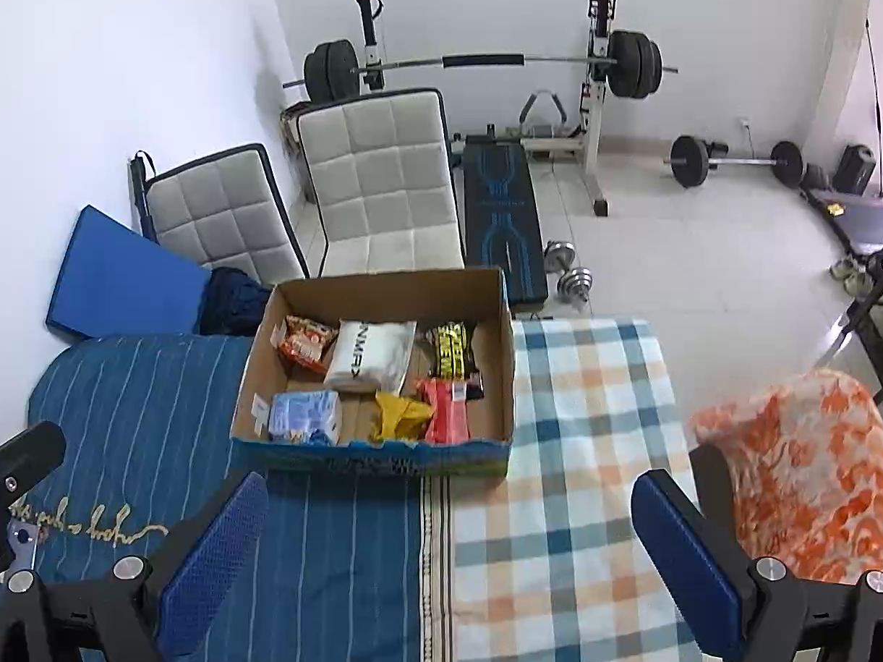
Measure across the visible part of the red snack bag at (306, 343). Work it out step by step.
True span ≈ 6.8 cm
Opposite edges: (299, 364), (314, 321)
Span in pixels = √((314 − 299)² + (364 − 321)²) = 46 px
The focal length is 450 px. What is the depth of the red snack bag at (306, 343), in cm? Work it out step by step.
Distance = focal length × true span / span in pixels = 450 × 6.8 / 46 = 66.5 cm
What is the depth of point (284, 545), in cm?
51.0
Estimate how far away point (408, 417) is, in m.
0.55
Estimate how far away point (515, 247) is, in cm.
163.8
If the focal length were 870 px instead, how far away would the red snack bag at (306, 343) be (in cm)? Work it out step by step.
Distance = focal length × true span / span in pixels = 870 × 6.8 / 46 = 128.6 cm
